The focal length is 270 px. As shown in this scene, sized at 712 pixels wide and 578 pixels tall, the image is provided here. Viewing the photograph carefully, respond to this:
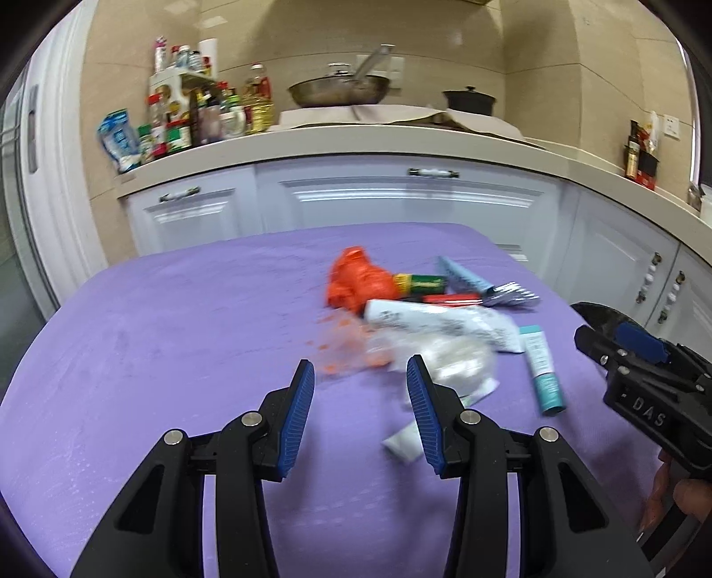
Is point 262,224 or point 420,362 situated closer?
point 420,362

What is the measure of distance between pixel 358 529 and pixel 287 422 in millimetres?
85

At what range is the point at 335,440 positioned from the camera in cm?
14.8

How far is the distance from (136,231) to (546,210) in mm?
1131

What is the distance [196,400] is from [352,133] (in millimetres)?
523

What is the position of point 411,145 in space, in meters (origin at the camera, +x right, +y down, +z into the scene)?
(0.106, -0.318, 0.496)

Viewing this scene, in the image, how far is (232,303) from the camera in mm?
266

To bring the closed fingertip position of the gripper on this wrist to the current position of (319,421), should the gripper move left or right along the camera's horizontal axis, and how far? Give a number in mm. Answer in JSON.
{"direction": "left", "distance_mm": 26}

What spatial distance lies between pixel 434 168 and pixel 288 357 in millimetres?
517

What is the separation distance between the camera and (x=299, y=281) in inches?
11.79

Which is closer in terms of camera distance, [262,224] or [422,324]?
[422,324]

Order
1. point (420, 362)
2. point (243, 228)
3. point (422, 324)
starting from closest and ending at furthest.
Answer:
point (420, 362) → point (422, 324) → point (243, 228)

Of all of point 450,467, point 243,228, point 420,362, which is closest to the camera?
point 450,467

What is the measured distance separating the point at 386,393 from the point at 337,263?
0.450ft

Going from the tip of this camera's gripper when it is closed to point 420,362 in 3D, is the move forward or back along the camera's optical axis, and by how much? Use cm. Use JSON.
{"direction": "back", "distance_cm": 1.8}

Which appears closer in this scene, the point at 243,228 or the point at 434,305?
the point at 434,305

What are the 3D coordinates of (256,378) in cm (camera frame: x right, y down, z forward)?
(-7.7, 5.9, 18.7)

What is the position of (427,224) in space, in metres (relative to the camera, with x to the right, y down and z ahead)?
(0.117, -0.129, 0.450)

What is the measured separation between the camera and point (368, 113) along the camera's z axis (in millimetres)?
550

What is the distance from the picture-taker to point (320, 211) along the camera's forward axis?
58.7cm

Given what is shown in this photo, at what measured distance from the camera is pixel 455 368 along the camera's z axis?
0.147m

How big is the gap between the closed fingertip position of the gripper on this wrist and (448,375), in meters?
0.053

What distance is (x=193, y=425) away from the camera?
0.147 meters

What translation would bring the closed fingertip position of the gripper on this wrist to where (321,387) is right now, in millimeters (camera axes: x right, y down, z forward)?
(-27, 27, 51)

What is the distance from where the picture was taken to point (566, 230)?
1.940ft

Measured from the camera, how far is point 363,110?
1.850 ft

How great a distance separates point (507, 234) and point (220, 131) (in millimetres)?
805
